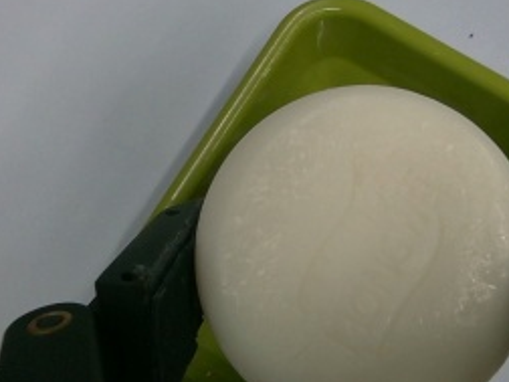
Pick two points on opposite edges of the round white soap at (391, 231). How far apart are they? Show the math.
True span ≈ 6.0 cm
Endpoints: (245, 378), (485, 138)
Span in the image = √((485 - 245)² + (378 - 138)²) = 339 px
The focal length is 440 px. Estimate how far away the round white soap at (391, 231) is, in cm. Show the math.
Distance from the camera = focal length × true span / span in the image = 440 × 6.0 / 339 = 7.8 cm
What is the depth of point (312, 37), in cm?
13.8
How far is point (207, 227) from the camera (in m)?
0.08
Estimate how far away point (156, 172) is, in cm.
15.5
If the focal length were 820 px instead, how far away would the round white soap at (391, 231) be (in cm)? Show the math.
Distance from the camera = focal length × true span / span in the image = 820 × 6.0 / 339 = 14.5 cm
